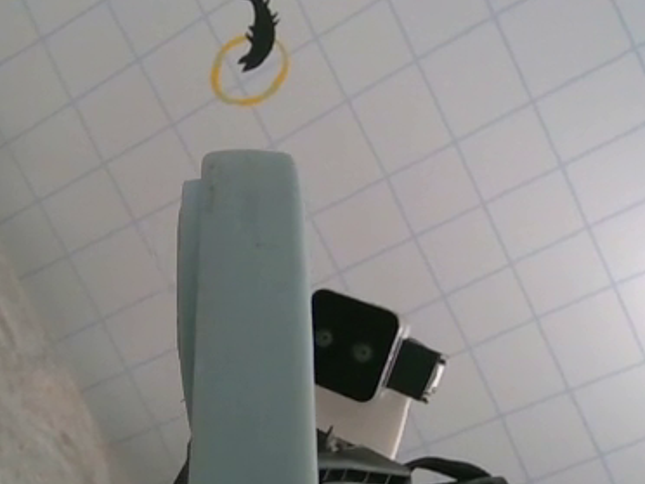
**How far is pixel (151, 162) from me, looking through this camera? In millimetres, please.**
around 702 mm

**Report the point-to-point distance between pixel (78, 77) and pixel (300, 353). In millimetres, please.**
around 703 mm

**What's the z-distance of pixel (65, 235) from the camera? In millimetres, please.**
around 715 mm

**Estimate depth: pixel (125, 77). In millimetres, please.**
around 692 mm

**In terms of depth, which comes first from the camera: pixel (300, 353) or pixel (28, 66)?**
pixel (300, 353)

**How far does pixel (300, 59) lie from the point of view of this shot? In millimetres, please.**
around 682 mm

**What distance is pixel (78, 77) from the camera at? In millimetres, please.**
around 694 mm

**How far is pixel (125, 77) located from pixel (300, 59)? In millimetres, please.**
around 180 mm

